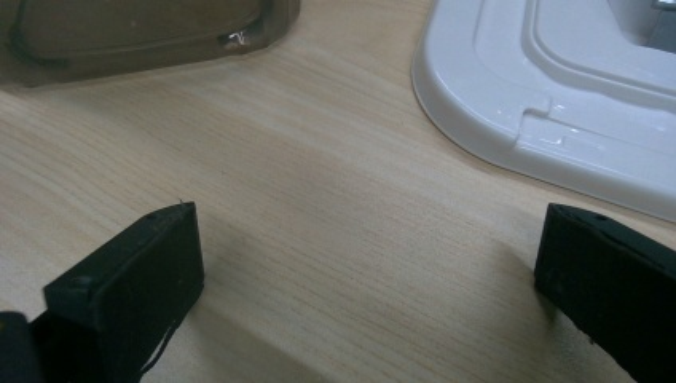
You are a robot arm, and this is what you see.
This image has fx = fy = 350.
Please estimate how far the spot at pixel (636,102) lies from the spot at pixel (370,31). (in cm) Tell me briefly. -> The spot at pixel (636,102) and the spot at pixel (370,31) are 9.9 centimetres apart.
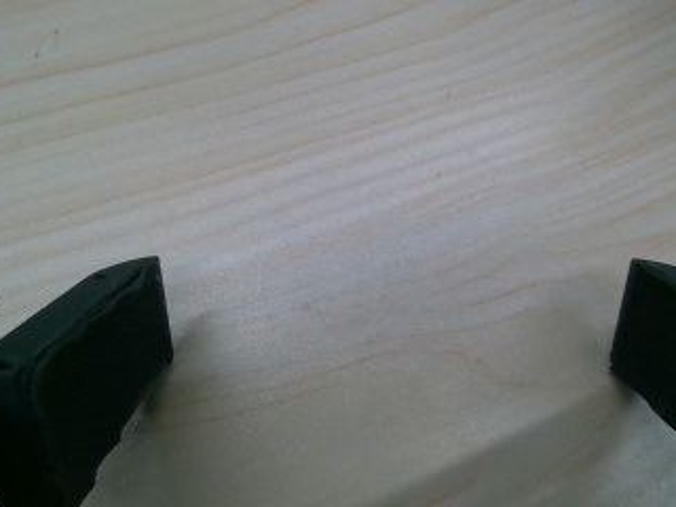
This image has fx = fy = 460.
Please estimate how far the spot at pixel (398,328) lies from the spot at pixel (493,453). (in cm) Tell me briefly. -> The spot at pixel (398,328) and the spot at pixel (493,453) are 3.0 centimetres apart.
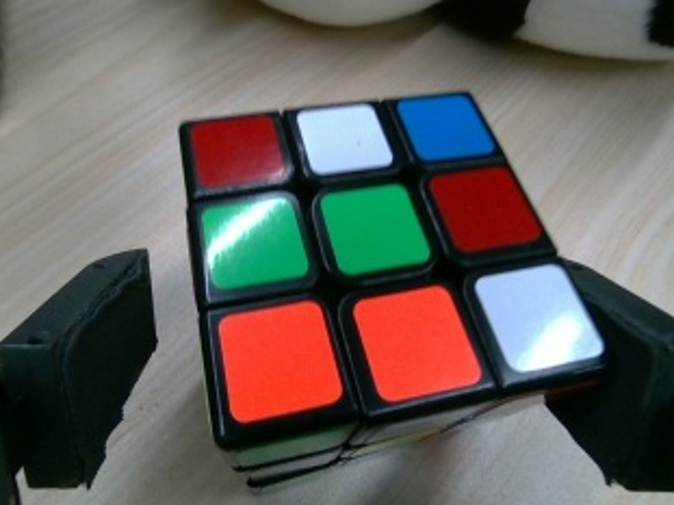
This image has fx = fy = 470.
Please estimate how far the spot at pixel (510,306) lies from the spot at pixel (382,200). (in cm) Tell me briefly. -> The spot at pixel (510,306) and the spot at pixel (382,200) are 2.3 centimetres apart.
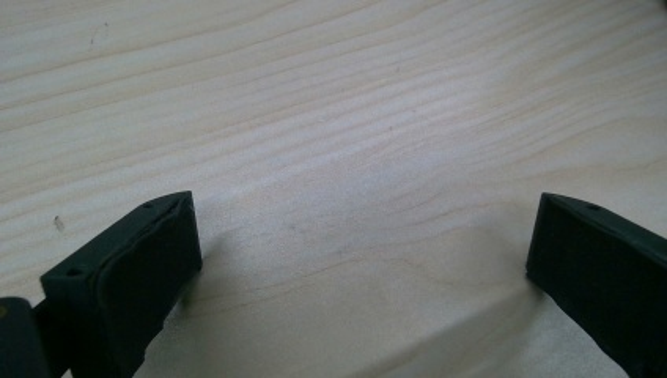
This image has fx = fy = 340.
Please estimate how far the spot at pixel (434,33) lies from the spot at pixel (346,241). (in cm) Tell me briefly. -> The spot at pixel (434,33) and the spot at pixel (346,241) are 9.6 centimetres apart.
